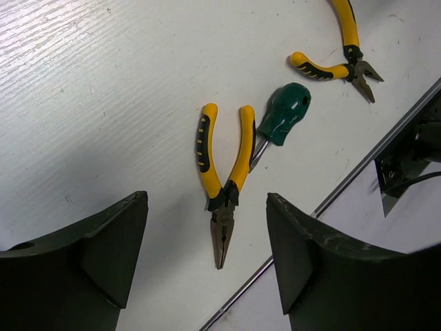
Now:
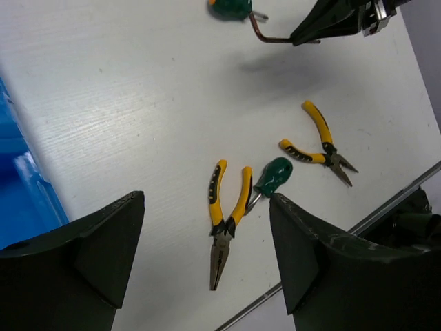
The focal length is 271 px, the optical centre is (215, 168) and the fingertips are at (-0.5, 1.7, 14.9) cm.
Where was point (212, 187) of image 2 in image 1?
[201, 149]
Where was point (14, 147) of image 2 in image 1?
out of view
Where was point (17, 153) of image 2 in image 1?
out of view
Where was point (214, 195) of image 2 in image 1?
[205, 160]
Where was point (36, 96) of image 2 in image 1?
out of view
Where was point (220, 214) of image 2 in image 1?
[217, 182]
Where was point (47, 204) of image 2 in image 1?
out of view
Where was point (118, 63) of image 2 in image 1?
out of view
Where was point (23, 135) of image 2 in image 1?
out of view
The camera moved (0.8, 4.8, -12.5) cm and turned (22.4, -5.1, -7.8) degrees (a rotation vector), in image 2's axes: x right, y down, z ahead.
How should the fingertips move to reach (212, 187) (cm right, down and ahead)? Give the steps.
Same point in image 1: (201, 149)
Lens distortion: small
Without the rotation = (201, 149) rotated by (-22.4, 5.1, 7.8) degrees = (221, 258)
Parallax in y = 258 - 187 = 71 px
Pixels from centre = 258 - 168 = 90 px
Depth = (focal length × move down - pixels from centre × move ahead) / parallax = (271 × 4.8 - 90 × (-12.5)) / 71 = (1300.8 - (-1125)) / 71 = 2425.8 / 71 = 34.2 cm
Right of the camera = (x - centre x) × depth / focal length = (212 - 215) × 34.2 / 271 = -0.4 cm
Down from the camera = (y - centre y) × depth / focal length = (187 - 168) × 34.2 / 271 = 2.4 cm
From the fingertips = (right, down, depth) - fingertips = (-0.4, 2.4, 34.2) - (-0.5, 1.7, 14.9) = (0.1, 0.7, 19.3) cm
If I closed now, would that point be between the fingertips? no
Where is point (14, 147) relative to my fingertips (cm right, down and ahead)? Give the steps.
Same point in image 1: out of view, so can't triangulate
Depth ≈ 21.9 cm
Right of the camera ≈ -16.4 cm
Down from the camera ≈ -1.7 cm
From the fingertips = (right, down, depth) - fingertips = (-16.4, -1.7, 21.9) - (-0.5, 1.7, 14.9) = (-15.9, -3.4, 7.0) cm
If I closed now, would that point be between the fingertips? no
